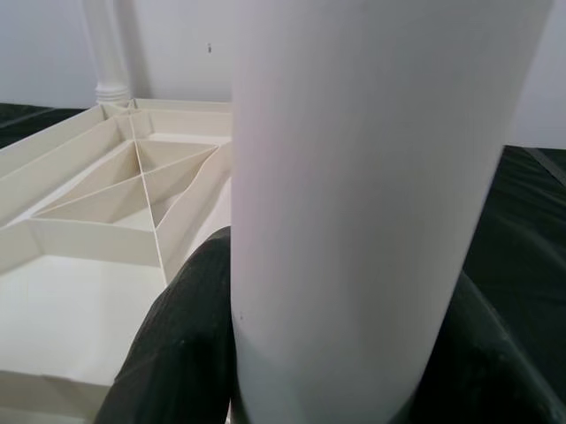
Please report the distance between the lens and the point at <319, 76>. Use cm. 5.0
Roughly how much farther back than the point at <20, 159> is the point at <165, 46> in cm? 12.4
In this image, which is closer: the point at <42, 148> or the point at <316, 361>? point at <316, 361>
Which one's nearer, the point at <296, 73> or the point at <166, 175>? point at <296, 73>
